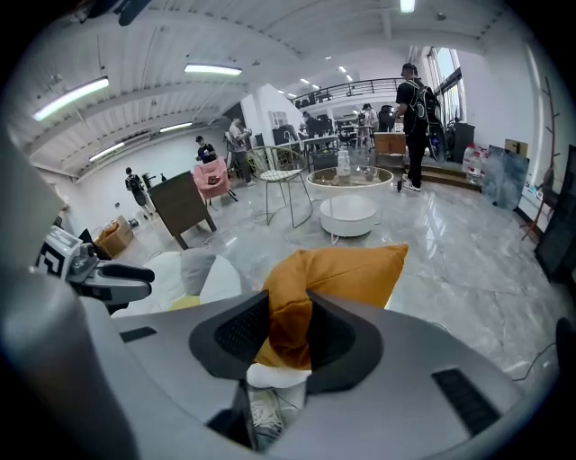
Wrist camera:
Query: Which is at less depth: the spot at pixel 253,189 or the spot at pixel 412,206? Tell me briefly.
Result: The nearer one is the spot at pixel 412,206.
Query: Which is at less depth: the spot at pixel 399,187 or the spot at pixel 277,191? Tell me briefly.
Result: The nearer one is the spot at pixel 399,187.
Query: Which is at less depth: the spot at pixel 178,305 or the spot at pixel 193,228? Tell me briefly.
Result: The nearer one is the spot at pixel 178,305.
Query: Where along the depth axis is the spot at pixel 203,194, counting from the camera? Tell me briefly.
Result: Estimated at 2.08 meters.
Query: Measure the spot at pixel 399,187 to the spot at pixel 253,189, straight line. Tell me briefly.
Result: That's roughly 2.62 meters.
